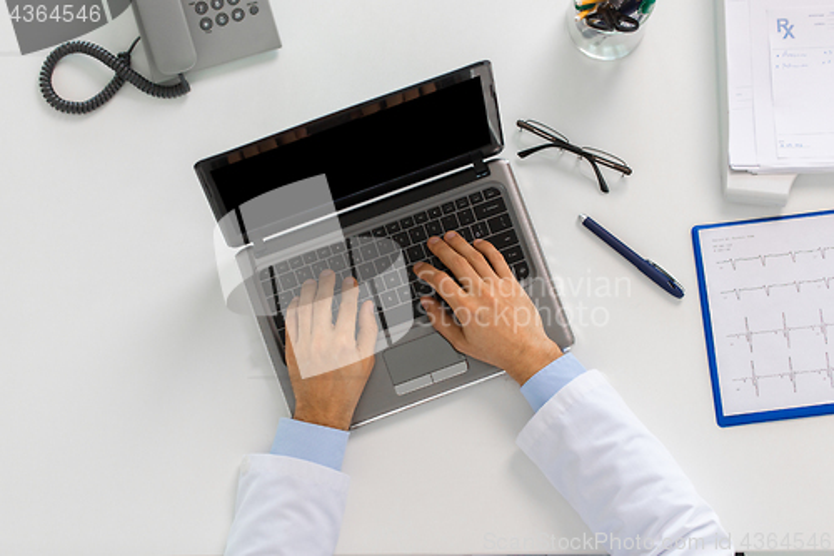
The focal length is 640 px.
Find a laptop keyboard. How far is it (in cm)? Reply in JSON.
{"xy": [386, 251], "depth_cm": 70.1}
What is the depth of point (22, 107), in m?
0.745
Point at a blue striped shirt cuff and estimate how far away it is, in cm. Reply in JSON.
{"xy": [311, 443], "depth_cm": 69.4}
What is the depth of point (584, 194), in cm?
72.6
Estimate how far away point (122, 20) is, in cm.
73.6
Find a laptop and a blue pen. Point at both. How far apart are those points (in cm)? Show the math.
Laptop: pixel (382, 222), depth ≈ 70.2 cm
Blue pen: pixel (634, 257), depth ≈ 70.9 cm
Offset across the image ≈ 28.0 cm
Depth offset = 70.9 - 70.2 = 0.7 cm
Straight-line distance = sqrt(offset across the image^2 + depth offset^2) = sqrt(28.0^2 + 0.7^2) = 28.0 cm
